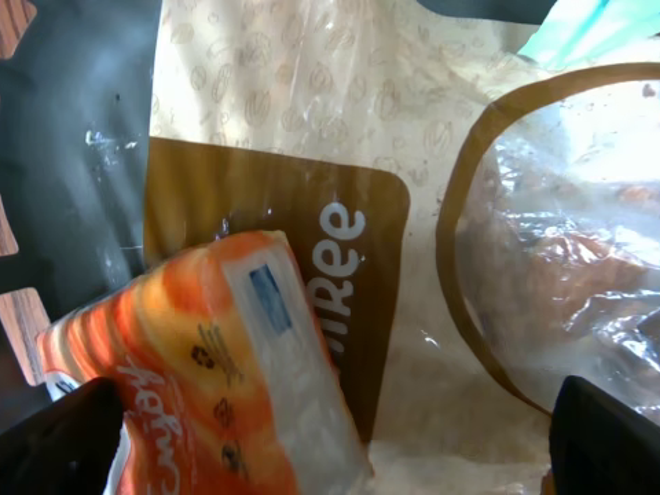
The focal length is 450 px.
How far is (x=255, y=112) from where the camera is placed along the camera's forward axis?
11.7 cm

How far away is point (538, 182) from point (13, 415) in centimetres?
13.4

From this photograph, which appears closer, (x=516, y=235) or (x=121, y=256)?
(x=516, y=235)

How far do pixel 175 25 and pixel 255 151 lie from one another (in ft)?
0.137

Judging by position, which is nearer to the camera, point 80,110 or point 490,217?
point 490,217

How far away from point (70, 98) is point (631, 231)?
5.88 inches

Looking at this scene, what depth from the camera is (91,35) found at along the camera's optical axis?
12.1cm

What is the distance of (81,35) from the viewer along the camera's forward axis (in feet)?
0.393

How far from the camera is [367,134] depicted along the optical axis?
10.8 cm

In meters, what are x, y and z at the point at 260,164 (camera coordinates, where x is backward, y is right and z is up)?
(-0.116, -0.018, 0.022)

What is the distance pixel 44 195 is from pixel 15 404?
2.34 inches

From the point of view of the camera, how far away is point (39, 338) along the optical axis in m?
0.107

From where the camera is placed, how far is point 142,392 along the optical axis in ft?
0.287

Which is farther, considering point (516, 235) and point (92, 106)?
point (92, 106)

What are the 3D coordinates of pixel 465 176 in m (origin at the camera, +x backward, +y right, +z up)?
(-0.105, 0.031, 0.016)

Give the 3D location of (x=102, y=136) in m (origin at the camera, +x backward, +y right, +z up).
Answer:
(-0.131, -0.069, 0.033)

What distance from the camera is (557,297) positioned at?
0.333ft

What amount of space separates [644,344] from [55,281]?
5.91 inches

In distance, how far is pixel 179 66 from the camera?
0.405ft

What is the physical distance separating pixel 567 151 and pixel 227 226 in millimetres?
84

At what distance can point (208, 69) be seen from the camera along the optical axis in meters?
0.120
